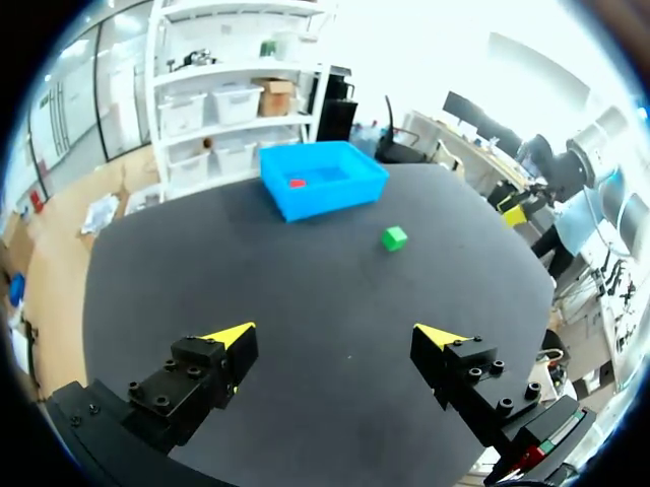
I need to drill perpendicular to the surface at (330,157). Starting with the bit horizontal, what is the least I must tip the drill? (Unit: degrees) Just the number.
4

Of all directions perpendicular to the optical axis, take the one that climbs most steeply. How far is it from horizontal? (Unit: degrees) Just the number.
43

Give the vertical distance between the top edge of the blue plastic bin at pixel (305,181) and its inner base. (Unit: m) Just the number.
0.067

